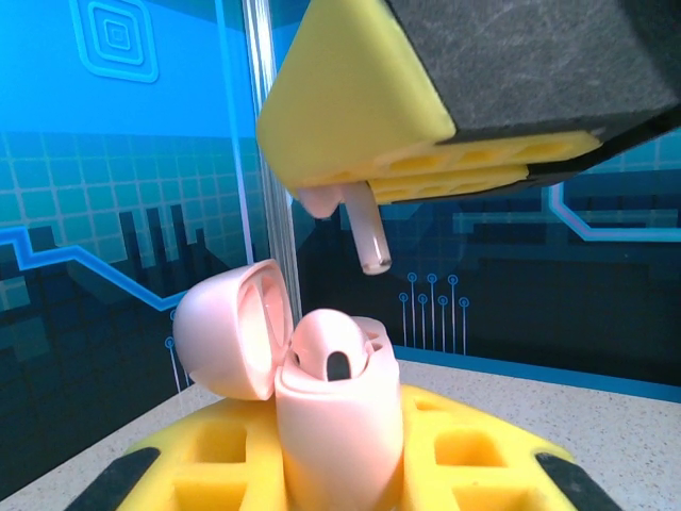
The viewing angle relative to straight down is 79°.
